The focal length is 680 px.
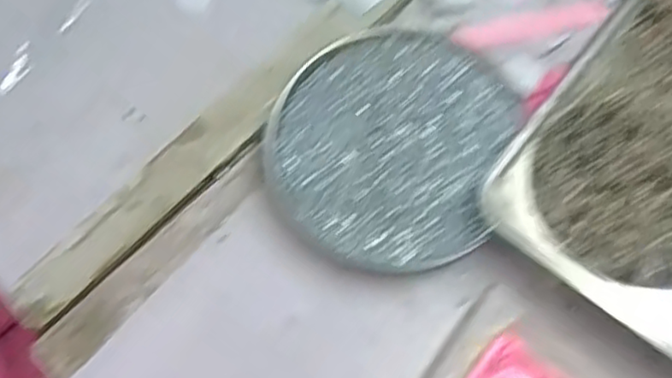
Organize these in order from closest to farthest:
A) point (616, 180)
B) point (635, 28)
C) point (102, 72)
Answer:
point (616, 180), point (635, 28), point (102, 72)

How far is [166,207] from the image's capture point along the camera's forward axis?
371 mm

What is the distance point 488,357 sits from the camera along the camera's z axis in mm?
290

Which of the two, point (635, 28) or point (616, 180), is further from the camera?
point (635, 28)

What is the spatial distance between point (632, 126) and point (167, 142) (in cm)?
24.7

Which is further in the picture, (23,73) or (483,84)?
(23,73)

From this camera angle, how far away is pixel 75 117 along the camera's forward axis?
1.287 feet

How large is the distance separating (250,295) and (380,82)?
133 mm

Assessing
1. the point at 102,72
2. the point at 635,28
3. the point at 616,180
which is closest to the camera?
the point at 616,180

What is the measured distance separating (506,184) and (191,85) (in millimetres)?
190

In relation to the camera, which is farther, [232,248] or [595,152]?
[232,248]

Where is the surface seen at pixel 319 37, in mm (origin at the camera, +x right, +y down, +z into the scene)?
(-10, -90, 397)

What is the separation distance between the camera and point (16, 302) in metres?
0.357

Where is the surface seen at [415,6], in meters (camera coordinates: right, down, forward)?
(0.048, -0.112, 0.406)

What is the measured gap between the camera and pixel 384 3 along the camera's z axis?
0.405 meters

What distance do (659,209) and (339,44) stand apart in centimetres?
18.8

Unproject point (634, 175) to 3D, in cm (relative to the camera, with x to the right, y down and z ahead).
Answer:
(14.1, -0.6, 31.1)

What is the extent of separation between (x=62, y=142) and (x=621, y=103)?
11.85 inches

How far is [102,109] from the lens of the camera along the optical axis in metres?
0.393

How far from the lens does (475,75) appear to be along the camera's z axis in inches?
14.37

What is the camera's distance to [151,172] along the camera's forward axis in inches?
14.85

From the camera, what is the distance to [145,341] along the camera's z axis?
35.2cm

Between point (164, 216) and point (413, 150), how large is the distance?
0.454ft
